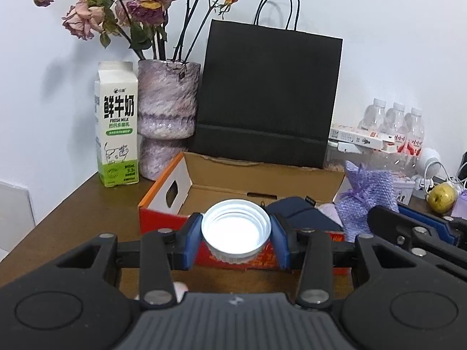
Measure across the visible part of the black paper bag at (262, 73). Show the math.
True size ≈ 24.9 cm
Edge pixels: (203, 65), (337, 84)
Apparent size = √((337 − 203)² + (84 − 65)²) = 135 px
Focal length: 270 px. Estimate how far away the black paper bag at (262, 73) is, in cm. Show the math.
Distance from the camera = focal length × true size / apparent size = 270 × 24.9 / 135 = 49.8 cm
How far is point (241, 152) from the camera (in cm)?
50.9
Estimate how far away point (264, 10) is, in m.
0.535
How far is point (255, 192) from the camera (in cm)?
51.8
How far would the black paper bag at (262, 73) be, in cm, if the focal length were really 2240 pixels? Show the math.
Distance from the camera = focal length × true size / apparent size = 2240 × 24.9 / 135 = 413.2 cm
